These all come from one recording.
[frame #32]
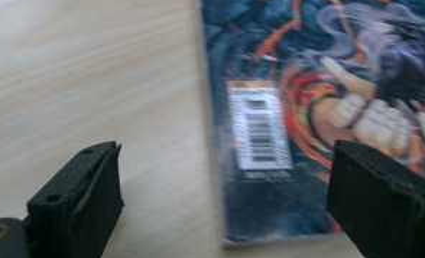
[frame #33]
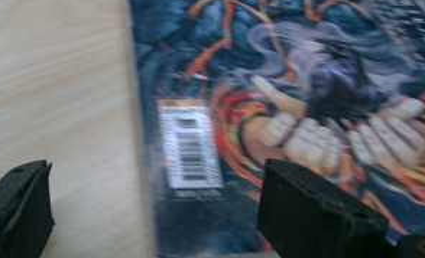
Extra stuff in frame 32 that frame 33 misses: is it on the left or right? left
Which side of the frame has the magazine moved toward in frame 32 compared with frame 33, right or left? right
